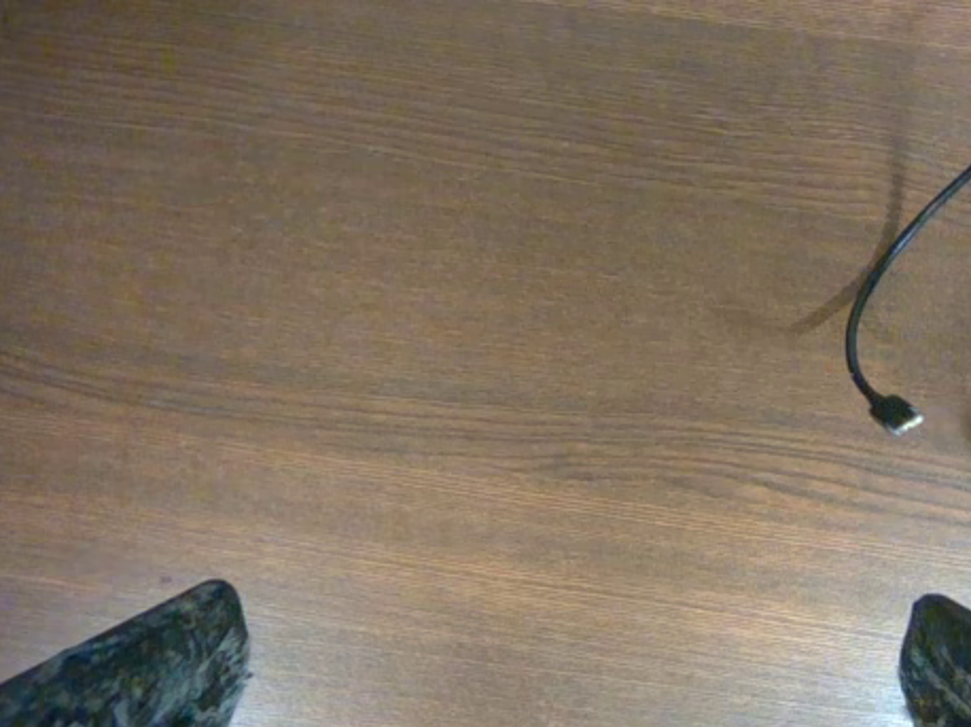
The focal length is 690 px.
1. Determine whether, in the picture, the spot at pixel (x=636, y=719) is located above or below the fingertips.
below
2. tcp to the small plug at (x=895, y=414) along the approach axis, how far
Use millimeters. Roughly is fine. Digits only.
269
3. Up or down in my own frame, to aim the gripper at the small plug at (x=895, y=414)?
down
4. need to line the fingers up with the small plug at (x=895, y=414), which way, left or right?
right
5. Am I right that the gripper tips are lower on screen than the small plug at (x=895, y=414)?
yes
